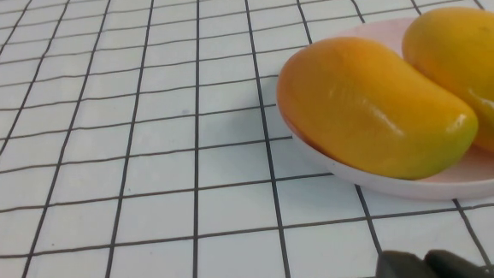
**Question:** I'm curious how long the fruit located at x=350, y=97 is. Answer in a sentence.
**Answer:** Measured along its longest side, the fruit located at x=350, y=97 is about 11.6 cm.

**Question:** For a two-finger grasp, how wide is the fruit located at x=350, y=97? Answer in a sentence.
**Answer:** The fruit located at x=350, y=97 measures 6.6 cm across.

